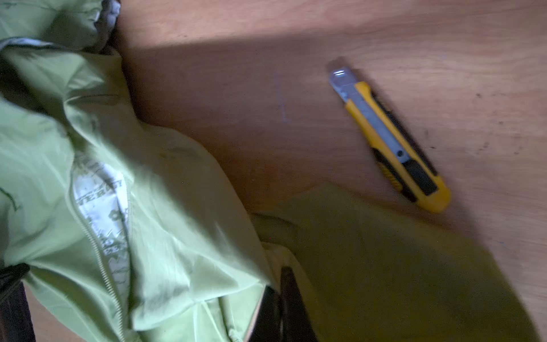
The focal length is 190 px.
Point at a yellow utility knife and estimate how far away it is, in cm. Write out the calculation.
Pixel: (407, 168)
Endpoints: (331, 71), (441, 211)
Size in pixels = √((441 - 331)² + (211 - 71)²) = 178 px
True size ≈ 15.9 cm
Distance = focal length × true size / size in pixels = 190 × 15.9 / 178 = 17.0 cm
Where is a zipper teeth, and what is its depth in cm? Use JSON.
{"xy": [77, 213], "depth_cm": 21.2}
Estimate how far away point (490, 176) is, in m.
0.174
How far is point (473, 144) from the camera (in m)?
0.174
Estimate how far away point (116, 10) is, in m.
0.257
